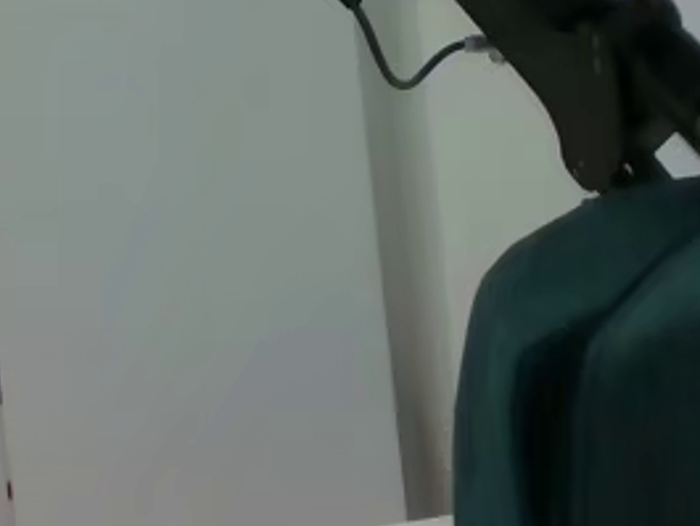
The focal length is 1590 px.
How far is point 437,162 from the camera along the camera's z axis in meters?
1.411

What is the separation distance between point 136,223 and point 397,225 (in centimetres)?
24.5

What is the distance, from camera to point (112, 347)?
1501 millimetres

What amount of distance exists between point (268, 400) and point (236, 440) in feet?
0.158

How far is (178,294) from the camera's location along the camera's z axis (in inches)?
58.90

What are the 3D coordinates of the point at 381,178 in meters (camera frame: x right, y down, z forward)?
(0.030, -0.079, 1.501)

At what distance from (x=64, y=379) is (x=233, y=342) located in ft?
0.531

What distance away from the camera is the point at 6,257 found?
4.861 feet

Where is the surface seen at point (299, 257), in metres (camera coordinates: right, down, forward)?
(-0.047, -0.005, 1.492)

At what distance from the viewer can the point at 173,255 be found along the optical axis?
149.0 cm

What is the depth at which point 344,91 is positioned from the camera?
1.471 m

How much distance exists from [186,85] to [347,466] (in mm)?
387

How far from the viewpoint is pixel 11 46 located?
145.4cm

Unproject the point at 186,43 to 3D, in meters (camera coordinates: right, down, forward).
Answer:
(-0.151, -0.202, 1.462)

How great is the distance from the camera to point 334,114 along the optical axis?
1.473m

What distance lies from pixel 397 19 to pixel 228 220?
0.244 meters

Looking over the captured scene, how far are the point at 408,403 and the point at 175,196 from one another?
0.295m

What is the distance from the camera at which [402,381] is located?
1530 mm
